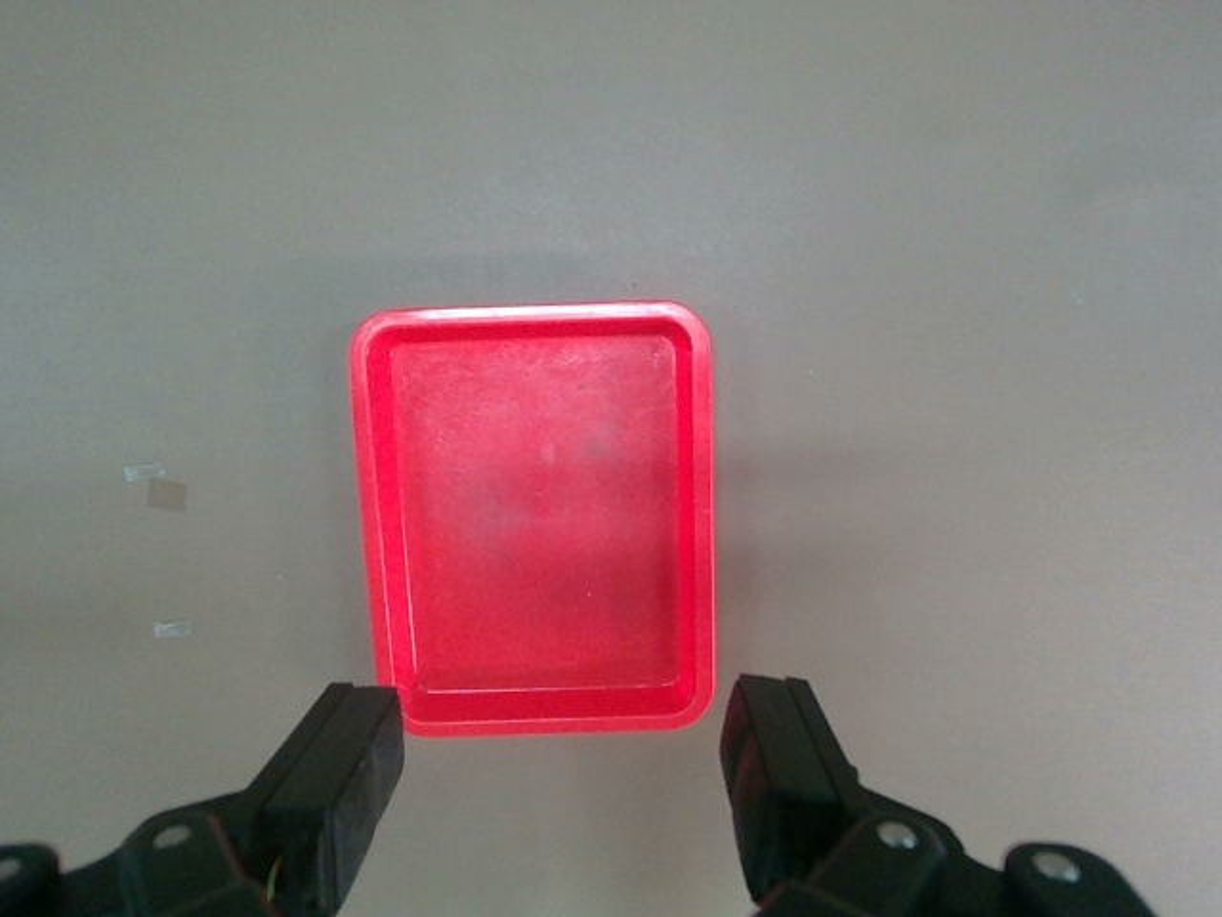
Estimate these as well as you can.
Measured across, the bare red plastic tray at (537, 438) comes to 264 millimeters.
